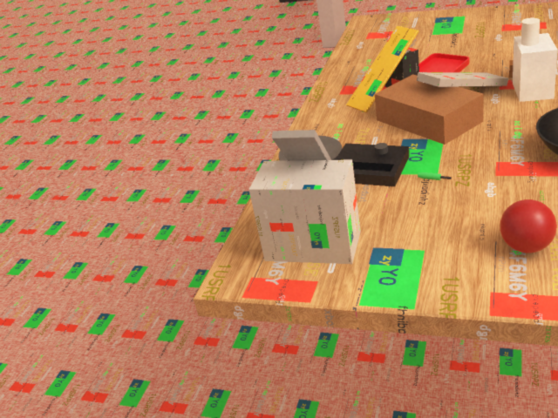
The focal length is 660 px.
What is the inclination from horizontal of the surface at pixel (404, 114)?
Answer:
90 deg.
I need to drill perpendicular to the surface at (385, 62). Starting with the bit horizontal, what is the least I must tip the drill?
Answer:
54 deg.
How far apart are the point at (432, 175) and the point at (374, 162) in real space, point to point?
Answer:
7.9 centimeters.
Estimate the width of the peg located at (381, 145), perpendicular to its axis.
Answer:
1.8 centimeters.
